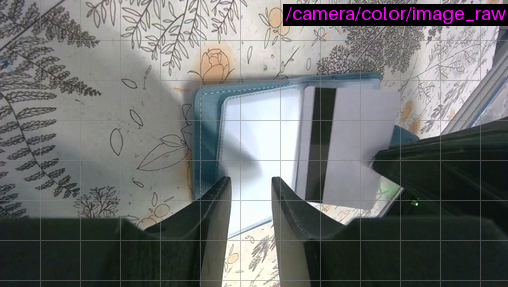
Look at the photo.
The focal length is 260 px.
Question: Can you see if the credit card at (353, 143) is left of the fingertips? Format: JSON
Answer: {"result": false}

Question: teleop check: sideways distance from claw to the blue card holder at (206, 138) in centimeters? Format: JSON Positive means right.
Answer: {"right_cm": -2.3}

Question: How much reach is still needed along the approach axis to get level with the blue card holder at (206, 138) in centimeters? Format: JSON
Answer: {"result_cm": 0.9}

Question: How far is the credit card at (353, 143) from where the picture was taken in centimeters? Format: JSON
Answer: {"result_cm": 16.7}

